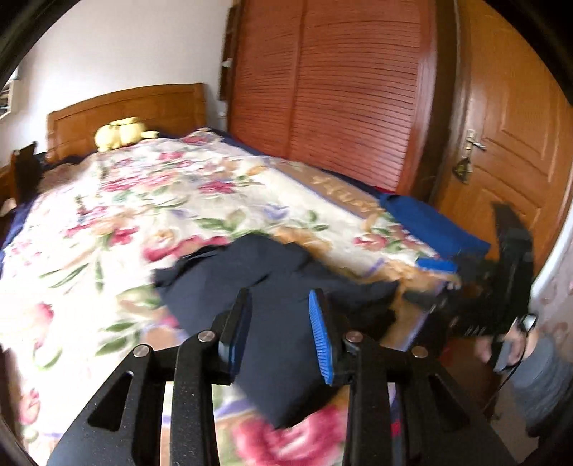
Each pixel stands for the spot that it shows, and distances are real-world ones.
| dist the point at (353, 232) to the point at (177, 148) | 1.185m |
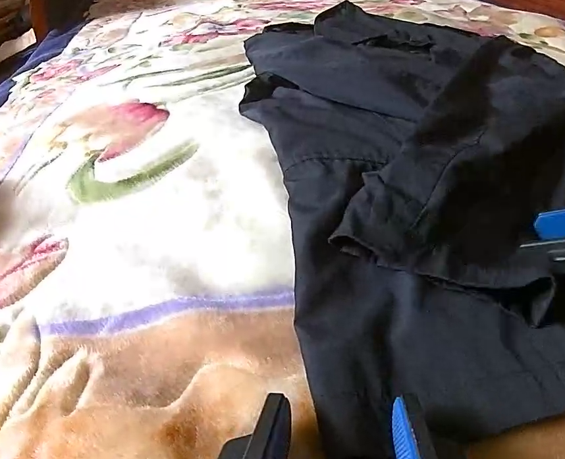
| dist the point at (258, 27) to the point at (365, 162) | 0.556m |
